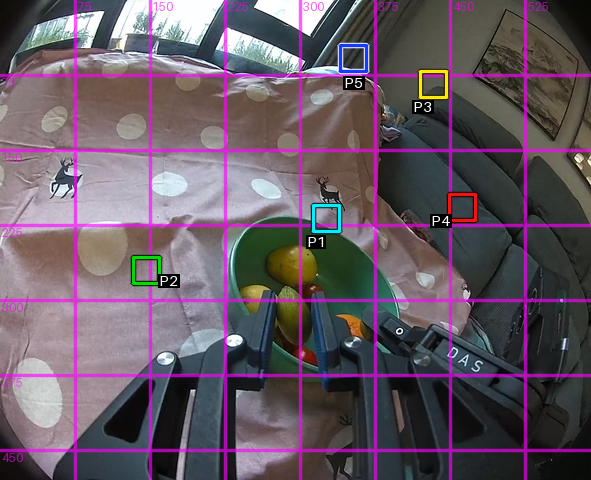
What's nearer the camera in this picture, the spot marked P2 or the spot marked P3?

the spot marked P2

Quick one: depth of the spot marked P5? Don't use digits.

ninety-three centimetres

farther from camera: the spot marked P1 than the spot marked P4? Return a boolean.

false

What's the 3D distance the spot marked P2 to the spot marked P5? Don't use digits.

one hundred thirty-seven centimetres

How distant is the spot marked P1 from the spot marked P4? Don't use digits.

fifty-two centimetres

